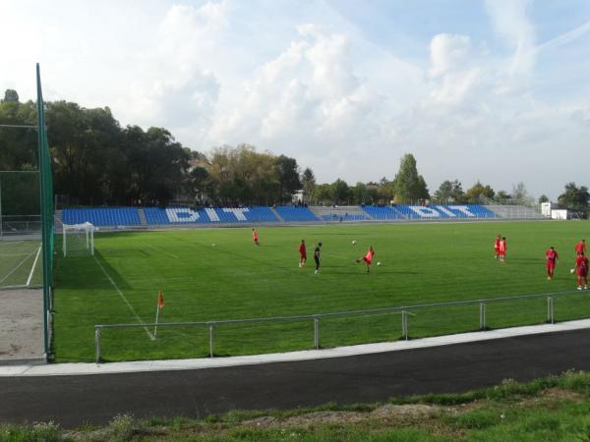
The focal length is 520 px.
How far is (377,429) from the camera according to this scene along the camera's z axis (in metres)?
7.05

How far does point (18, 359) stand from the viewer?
1155cm

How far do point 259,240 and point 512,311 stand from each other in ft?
104

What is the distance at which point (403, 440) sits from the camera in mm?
6285

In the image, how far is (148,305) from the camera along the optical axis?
59.4 ft

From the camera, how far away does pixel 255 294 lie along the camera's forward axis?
65.5ft

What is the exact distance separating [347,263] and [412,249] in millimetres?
8377

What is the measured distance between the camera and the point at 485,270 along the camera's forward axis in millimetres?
25297

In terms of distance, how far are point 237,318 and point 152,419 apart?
322 inches

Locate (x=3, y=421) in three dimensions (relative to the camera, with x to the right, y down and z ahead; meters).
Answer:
(-4.47, 3.09, 7.96)

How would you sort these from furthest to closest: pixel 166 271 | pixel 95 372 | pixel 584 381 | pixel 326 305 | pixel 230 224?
pixel 230 224
pixel 166 271
pixel 326 305
pixel 95 372
pixel 584 381

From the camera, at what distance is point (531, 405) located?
8.09 metres

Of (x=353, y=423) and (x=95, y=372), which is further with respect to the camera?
(x=95, y=372)

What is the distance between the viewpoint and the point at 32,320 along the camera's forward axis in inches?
621

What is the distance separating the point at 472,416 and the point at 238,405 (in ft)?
12.2

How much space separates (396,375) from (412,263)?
1852 cm

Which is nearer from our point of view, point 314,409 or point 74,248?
point 314,409

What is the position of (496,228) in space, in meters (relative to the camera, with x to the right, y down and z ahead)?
(23.98, 0.88, 61.88)

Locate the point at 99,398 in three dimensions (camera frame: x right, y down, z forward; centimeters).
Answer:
(-342, 311, 909)

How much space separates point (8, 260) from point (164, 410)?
27.5 m

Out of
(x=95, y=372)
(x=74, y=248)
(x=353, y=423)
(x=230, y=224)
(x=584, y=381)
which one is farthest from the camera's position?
(x=230, y=224)

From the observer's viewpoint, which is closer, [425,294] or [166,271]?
[425,294]

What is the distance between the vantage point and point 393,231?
5816 centimetres
